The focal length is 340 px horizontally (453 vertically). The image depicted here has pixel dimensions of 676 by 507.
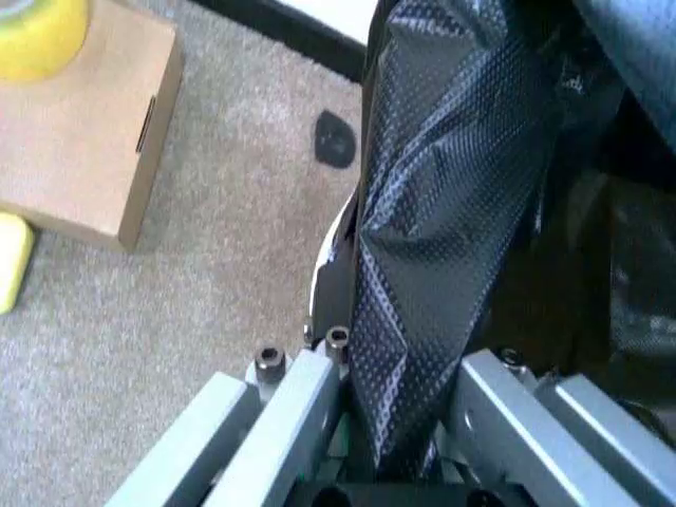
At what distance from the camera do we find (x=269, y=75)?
1.499 ft

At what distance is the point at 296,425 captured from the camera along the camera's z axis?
68 millimetres

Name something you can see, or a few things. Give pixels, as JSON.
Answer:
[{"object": "garbage bag", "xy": [444, 211]}]

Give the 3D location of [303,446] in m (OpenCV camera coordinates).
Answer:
(-0.007, 0.030, 0.070)

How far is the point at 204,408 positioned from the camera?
74mm

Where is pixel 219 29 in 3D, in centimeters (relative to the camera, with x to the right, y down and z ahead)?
(-15.2, -22.2, 44.5)

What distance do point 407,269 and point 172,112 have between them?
1.337 feet

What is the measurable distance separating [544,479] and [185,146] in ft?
1.401

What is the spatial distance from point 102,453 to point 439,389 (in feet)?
1.190

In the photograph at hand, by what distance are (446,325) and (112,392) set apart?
0.364 m

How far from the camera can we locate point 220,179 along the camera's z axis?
413 mm

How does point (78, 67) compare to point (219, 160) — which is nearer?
point (78, 67)

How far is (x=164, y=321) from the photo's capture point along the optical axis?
364 millimetres

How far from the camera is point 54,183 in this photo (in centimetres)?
30.4

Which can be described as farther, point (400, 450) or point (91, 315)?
point (91, 315)

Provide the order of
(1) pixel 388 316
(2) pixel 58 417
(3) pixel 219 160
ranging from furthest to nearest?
1. (3) pixel 219 160
2. (2) pixel 58 417
3. (1) pixel 388 316

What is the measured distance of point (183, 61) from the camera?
422 millimetres

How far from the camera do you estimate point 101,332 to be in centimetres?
34.3
